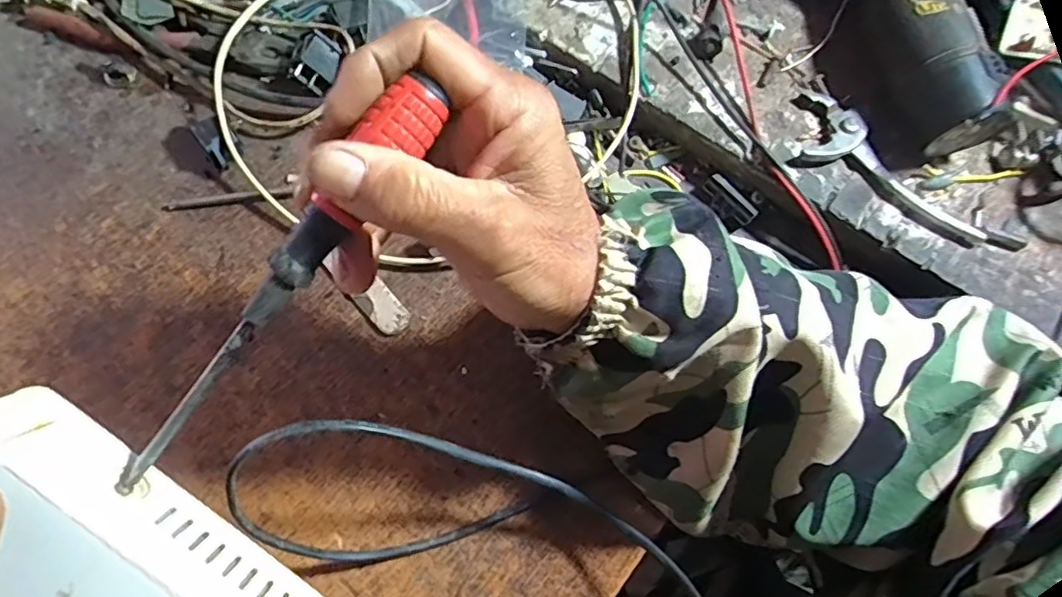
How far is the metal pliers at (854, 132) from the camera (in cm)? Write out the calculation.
Edges: (801, 142), (1027, 244)
Real span parallel to the image plane ≈ 15.1 cm
Span in the image = √((1027 − 801)² + (244 − 142)²) = 248 px
Focal length ≈ 590 px
Depth = focal length × real span ÷ span in the image = 590 × 15.1 ÷ 248 = 35.9 cm
